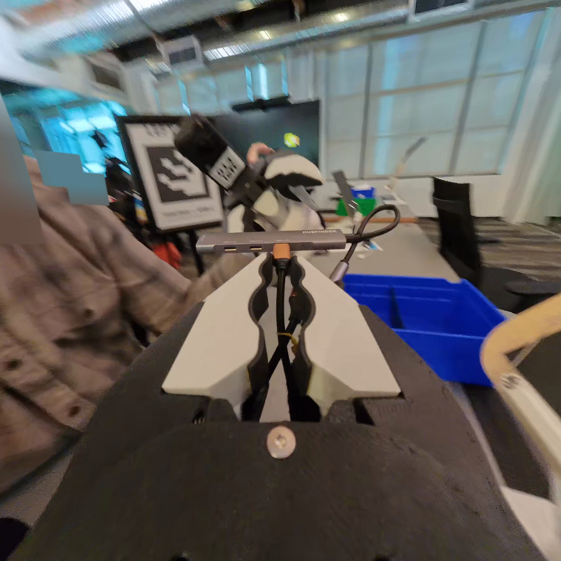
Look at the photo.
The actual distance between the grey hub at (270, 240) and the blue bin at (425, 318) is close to 53.2 cm.
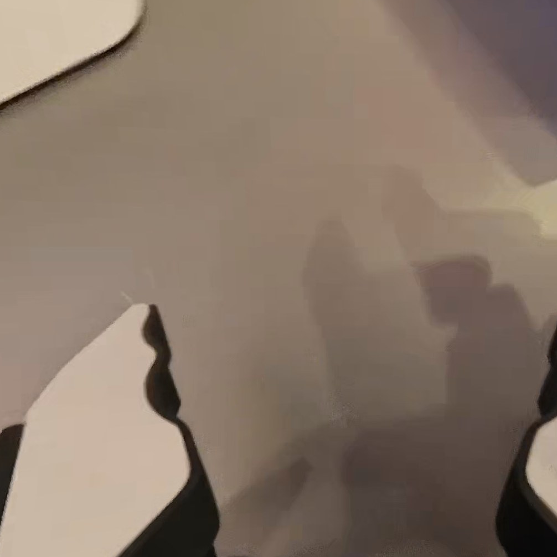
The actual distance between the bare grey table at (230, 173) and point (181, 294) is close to 5.9 cm.
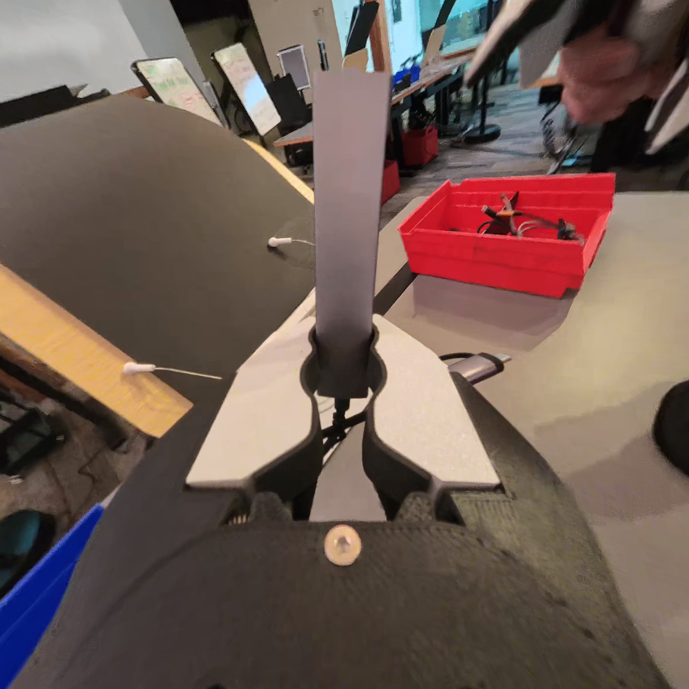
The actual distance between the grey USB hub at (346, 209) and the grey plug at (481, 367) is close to 9.3 cm.
